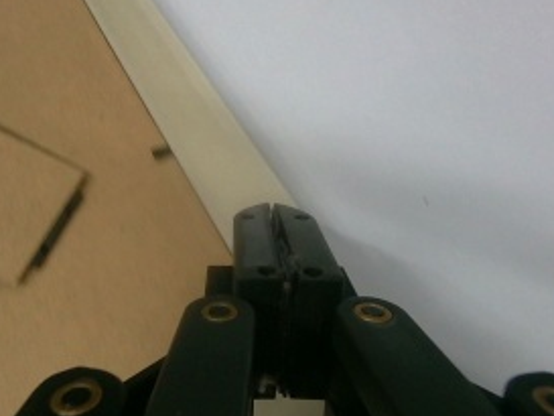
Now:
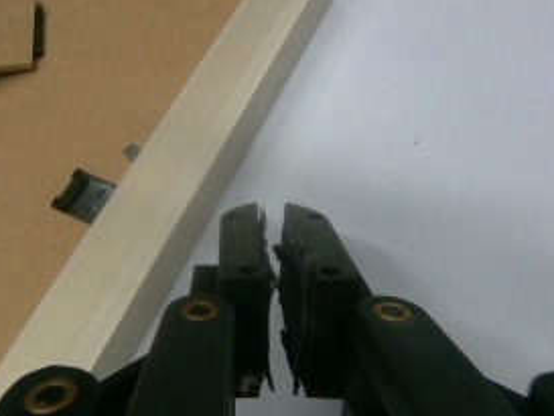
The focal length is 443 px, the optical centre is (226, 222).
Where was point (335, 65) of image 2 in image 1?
[350, 113]
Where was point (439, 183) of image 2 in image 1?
[447, 249]
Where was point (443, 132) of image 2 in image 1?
[455, 194]
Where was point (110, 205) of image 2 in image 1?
moved
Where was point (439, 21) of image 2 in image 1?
[459, 68]
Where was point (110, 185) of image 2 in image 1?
moved
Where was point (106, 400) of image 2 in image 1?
on the gripper
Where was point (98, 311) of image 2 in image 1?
hidden
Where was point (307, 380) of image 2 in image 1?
on the gripper
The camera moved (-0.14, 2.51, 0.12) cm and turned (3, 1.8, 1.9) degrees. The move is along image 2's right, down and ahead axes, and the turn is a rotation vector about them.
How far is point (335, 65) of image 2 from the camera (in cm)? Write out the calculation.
Match in image 1: (350, 113)
Lens distortion: small
Corrected for the turn = (350, 113) rotated by (-3, -1.8, -1.9) degrees = (331, 134)
Disparity in y = 134 - 65 = 69 px
Pixels from centre = 134 - 222 = -88 px
Depth = (focal length × move down - pixels from centre × move ahead) / disparity = (443 × 2.51 - (-88) × 0.12) / 69 = (1111.93 - (-10.56)) / 69 = 1122.49 / 69 = 16.3 cm
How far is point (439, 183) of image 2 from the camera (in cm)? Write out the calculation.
Match in image 1: (447, 249)
Lens distortion: small
Corrected for the turn = (447, 249) rotated by (-3, -1.8, -1.9) degrees = (432, 265)
Disparity in y = 265 - 183 = 82 px
Pixels from centre = 265 - 222 = 43 px
Depth = (focal length × move down - pixels from centre × move ahead) / disparity = (443 × 2.51 - 43 × 0.12) / 82 = (1111.93 - 5.16) / 82 = 1106.77 / 82 = 13.5 cm
